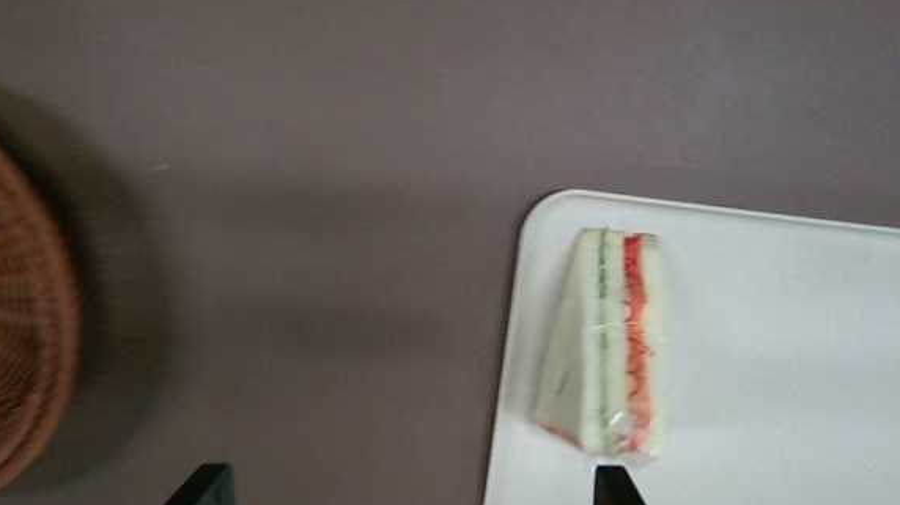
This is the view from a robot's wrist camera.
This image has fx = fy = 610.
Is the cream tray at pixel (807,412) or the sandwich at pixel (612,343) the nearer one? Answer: The sandwich is in front.
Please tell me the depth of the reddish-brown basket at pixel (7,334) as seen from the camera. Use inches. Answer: The reddish-brown basket at pixel (7,334) sits about 16 in away.
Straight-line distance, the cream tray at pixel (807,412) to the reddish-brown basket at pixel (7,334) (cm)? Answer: Approximately 55 cm.
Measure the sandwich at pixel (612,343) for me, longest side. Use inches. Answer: I'd put the sandwich at pixel (612,343) at 6 in.
